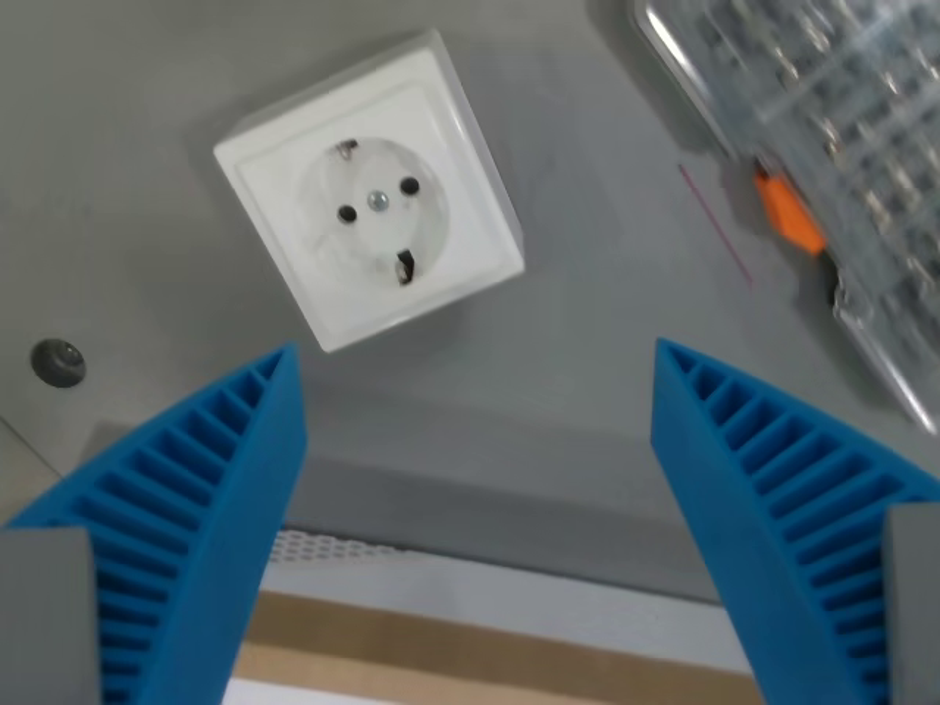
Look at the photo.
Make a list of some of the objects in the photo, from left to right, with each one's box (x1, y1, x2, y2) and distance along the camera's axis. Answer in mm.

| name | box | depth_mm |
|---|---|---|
| white power socket | [214, 32, 524, 352] | 240 |
| clear plastic organizer box | [636, 0, 940, 433] | 247 |

